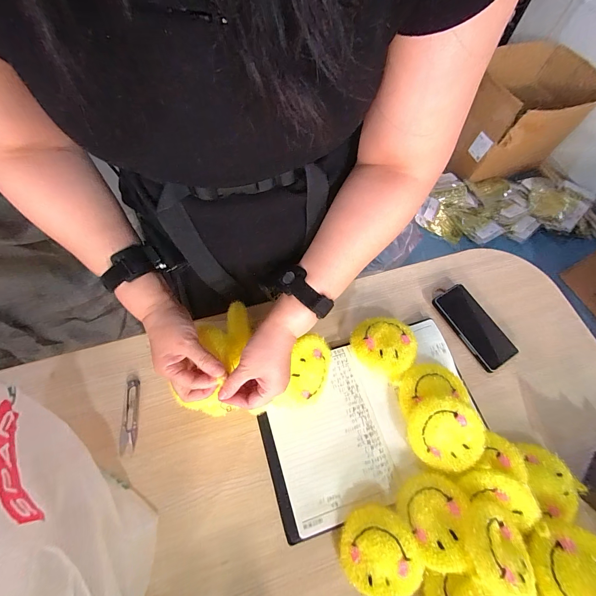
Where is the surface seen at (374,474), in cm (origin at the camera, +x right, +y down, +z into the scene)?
(12.0, 27.5, 46.7)

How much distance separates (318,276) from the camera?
1.101 feet

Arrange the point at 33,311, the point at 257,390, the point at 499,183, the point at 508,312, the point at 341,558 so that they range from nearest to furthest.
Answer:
the point at 257,390 → the point at 341,558 → the point at 508,312 → the point at 33,311 → the point at 499,183

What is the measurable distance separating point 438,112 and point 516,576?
525 millimetres

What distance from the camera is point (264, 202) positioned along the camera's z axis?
33.6 centimetres

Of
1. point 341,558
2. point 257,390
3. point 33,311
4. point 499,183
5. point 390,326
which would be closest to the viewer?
point 257,390

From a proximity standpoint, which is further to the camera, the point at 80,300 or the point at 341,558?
the point at 80,300

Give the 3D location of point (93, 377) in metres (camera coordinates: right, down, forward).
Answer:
(-0.358, 0.139, 0.525)

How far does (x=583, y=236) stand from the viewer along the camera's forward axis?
1.507 meters

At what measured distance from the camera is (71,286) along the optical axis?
76.4 cm

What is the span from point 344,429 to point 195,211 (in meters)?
0.404

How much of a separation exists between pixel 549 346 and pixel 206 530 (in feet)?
2.239

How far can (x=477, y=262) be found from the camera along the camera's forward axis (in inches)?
25.18

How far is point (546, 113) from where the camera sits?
1338mm

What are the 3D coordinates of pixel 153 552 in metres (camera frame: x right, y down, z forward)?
(-0.202, 0.356, 0.419)

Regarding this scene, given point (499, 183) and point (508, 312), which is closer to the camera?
point (508, 312)

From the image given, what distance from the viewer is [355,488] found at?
462 mm

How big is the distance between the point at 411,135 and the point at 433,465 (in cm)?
44.9

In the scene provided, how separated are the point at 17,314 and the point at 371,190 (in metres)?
0.924

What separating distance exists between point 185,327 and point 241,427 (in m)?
0.236

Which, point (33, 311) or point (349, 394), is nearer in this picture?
point (349, 394)

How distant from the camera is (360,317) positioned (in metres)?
0.583

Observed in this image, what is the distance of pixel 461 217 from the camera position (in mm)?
1538
